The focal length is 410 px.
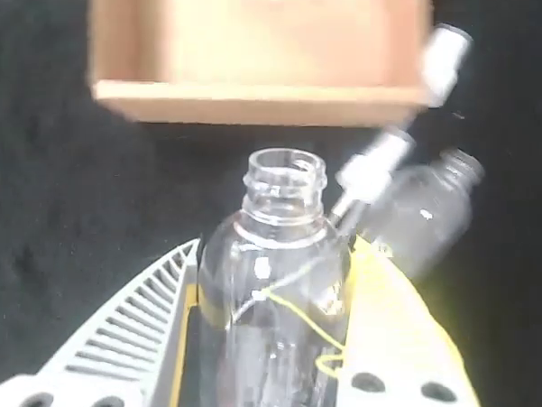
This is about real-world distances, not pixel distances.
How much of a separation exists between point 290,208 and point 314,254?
0.014 meters

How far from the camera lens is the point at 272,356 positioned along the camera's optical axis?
108mm

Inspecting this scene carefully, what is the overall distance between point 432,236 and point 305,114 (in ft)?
0.326

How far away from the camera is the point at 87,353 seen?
0.083 metres

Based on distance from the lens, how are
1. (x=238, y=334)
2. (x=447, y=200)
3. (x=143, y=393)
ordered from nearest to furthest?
(x=143, y=393), (x=238, y=334), (x=447, y=200)

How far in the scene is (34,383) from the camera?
72 mm

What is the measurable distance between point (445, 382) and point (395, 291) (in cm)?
3.1

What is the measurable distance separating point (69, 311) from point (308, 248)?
18.8 centimetres

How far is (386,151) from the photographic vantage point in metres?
0.242

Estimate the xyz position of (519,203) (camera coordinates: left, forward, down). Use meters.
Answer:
(-0.142, 0.240, 0.000)

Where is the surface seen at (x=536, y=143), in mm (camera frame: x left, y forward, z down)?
(-154, 243, -35)

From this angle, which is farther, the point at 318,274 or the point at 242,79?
the point at 242,79

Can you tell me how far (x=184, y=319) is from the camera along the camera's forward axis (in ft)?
0.342

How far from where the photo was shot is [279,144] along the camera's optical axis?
24.4 cm

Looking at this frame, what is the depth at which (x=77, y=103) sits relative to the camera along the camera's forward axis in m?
0.248

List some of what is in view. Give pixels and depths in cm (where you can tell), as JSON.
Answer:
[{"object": "clear plastic bottle", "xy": [273, 281]}, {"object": "brown cardboard box", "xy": [252, 100], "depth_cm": 19.2}]

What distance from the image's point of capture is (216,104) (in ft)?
0.657

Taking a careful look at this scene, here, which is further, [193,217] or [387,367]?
[193,217]
